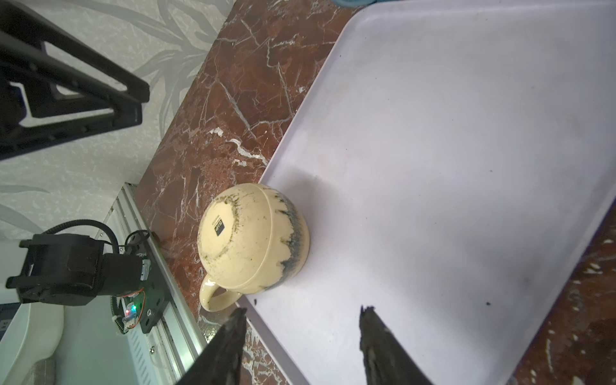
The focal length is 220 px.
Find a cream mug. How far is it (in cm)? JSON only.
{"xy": [253, 238], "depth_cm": 17.5}
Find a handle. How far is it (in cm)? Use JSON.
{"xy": [212, 303], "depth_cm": 23.0}
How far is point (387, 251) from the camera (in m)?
0.19
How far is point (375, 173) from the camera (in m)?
0.22
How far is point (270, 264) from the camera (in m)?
0.18
